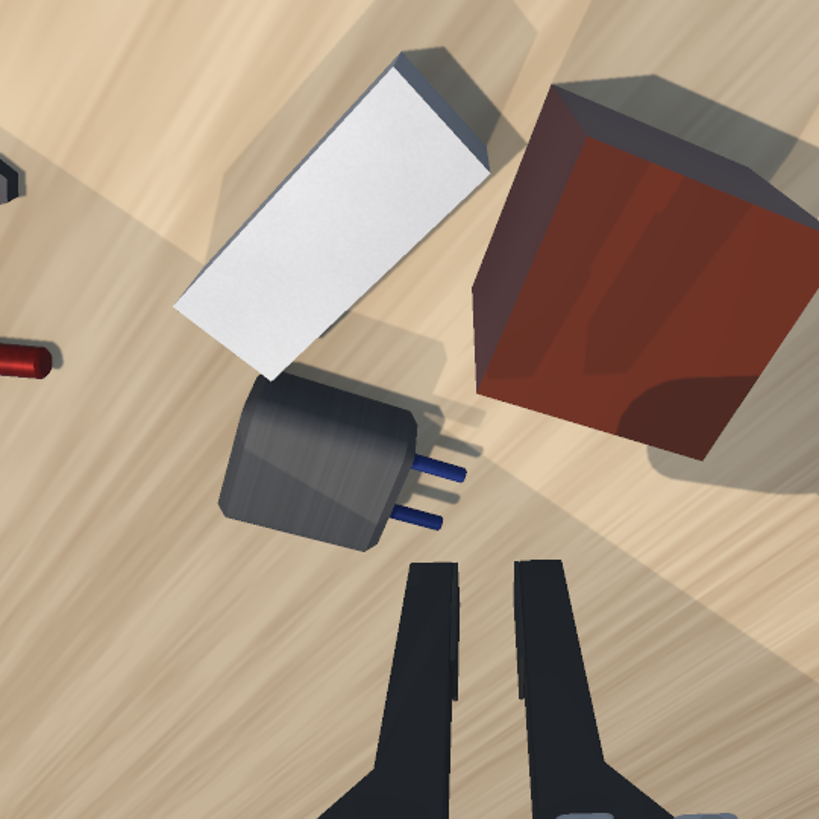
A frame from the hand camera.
Is the block located at x=639, y=279 on the gripper's right or left side? Tell me briefly.
It's right for the block located at x=639, y=279.

Distance of the block located at x=639, y=279 from the lens? Tell me briefly.
The block located at x=639, y=279 sits about 12.4 cm away.

Tell me how much farther the gripper must advance to line up with the block located at x=337, y=220. Tell me briefly.
Looks like 5.7 cm.

how much left or right till im lined up with the block located at x=337, y=220
Tell me briefly.
That's 2.9 cm left.

